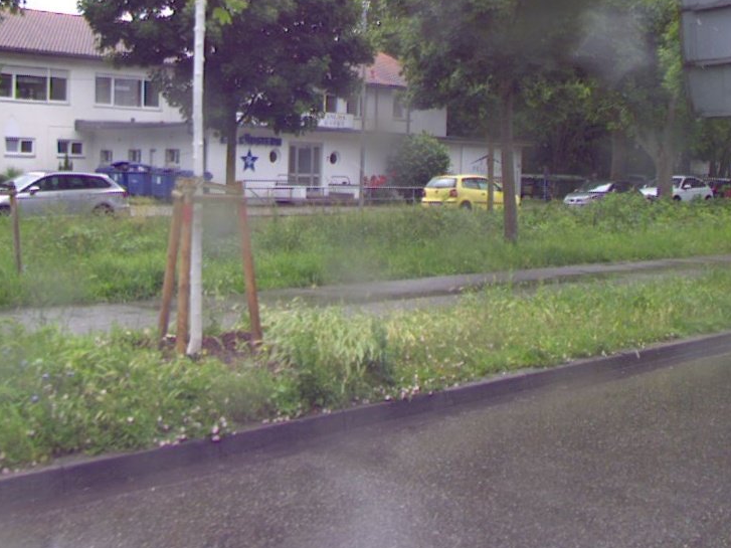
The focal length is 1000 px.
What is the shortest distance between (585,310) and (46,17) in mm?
42498

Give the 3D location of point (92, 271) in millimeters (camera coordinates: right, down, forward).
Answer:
(-3339, -13, 11925)

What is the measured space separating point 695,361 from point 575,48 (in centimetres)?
791

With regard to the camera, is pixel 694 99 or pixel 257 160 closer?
pixel 694 99

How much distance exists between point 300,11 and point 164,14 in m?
3.16

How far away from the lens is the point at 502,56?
1616cm

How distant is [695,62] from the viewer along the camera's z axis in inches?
665

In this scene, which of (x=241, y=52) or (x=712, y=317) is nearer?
(x=712, y=317)

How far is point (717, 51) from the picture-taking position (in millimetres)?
16556

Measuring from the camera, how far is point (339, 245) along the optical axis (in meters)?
15.7

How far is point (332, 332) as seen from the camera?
24.3 ft

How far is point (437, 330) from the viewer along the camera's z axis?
8197 millimetres

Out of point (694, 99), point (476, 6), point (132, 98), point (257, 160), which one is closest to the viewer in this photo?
point (476, 6)

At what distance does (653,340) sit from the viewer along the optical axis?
370 inches

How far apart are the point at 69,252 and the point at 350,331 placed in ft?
21.0

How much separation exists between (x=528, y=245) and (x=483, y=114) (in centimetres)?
1526

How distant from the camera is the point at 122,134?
42.5 metres

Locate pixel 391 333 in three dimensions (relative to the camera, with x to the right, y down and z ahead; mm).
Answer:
(176, 412, 7506)

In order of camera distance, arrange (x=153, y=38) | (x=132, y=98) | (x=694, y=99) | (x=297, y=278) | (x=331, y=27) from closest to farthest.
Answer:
(x=297, y=278) < (x=694, y=99) < (x=153, y=38) < (x=331, y=27) < (x=132, y=98)

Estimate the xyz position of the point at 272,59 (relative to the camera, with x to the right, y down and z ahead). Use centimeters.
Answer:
(-202, -446, 2124)

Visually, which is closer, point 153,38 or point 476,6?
point 476,6

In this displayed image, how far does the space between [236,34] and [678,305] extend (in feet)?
45.3

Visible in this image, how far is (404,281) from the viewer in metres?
14.1
